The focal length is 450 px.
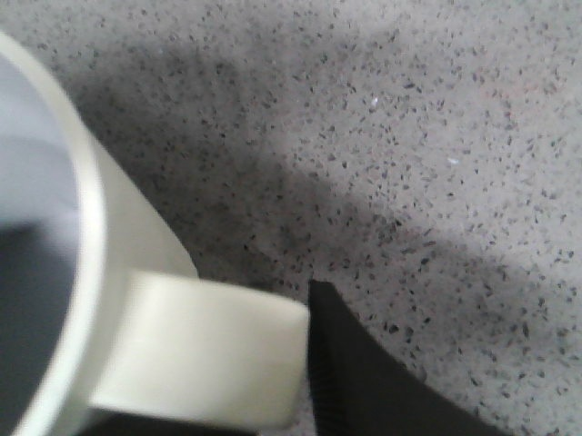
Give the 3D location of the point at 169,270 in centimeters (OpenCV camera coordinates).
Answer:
(-2.7, 1.4, 10.3)

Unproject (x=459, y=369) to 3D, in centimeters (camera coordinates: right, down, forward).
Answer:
(5.3, 5.0, 14.0)

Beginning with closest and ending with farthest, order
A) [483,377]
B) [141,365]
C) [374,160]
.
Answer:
[141,365], [483,377], [374,160]

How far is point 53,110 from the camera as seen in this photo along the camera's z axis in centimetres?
6.7

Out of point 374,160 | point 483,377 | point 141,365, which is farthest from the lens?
point 374,160

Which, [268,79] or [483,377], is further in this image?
[268,79]

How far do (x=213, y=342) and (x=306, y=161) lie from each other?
0.353 feet

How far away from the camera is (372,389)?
66 mm

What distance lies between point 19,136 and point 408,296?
0.12 m

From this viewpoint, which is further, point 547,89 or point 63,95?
point 547,89

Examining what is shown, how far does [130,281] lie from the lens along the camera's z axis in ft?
0.22

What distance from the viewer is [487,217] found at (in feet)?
0.51

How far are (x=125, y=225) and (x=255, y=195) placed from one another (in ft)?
0.29

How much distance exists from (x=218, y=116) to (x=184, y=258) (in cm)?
6.0

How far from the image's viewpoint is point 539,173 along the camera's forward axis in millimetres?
158

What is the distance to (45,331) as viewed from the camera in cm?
14.7

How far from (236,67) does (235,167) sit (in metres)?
0.04

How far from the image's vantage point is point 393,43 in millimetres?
176

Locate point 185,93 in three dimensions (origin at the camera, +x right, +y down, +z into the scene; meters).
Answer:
(-0.039, -0.044, 0.171)

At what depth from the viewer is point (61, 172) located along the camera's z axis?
12.8 centimetres

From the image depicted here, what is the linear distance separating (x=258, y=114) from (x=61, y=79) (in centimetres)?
7.7

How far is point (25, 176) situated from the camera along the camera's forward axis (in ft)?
0.42

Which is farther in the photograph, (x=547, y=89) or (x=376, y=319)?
(x=547, y=89)
